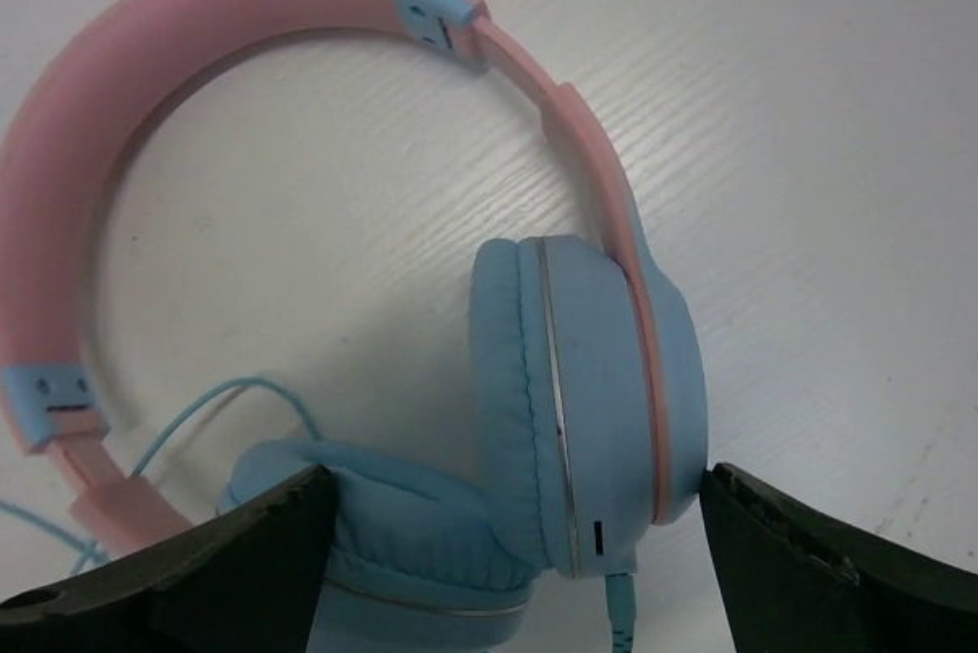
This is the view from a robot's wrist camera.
[request] how far sideways is the pink headband from the tool tip
[reply] Estimate: 0.099 m left.
[request] Is the headphones within 0.018 m of the gripper's line of approach? Yes or no?
[reply] no
[request] The headphones — how far ahead of the fingertips along the approach axis?
[reply] The headphones: 0.012 m.
